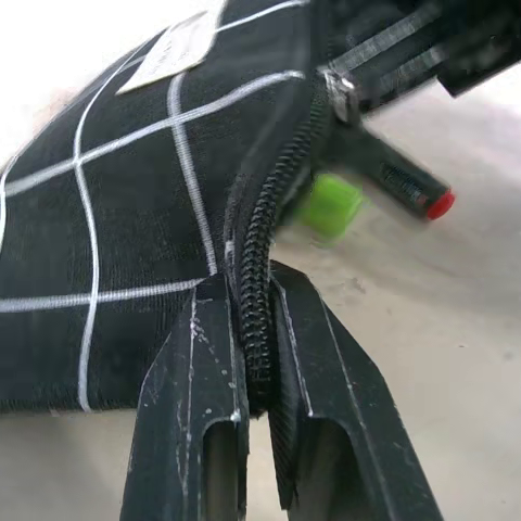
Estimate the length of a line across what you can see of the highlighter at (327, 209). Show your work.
Real span ~ 2.6 cm
Edges: (314, 232), (345, 181)
Span in pixels = sqrt((345 - 314)**2 + (232 - 181)**2) = 60 px
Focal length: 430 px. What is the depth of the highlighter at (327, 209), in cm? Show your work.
Distance = focal length * real span / span in pixels = 430 * 2.6 / 60 = 18.6 cm
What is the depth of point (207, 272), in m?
0.106
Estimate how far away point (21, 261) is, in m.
0.130
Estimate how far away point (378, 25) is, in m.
0.125
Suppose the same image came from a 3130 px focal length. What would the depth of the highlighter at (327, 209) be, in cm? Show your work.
Distance = focal length * real span / span in pixels = 3130 * 2.6 / 60 = 135.6 cm
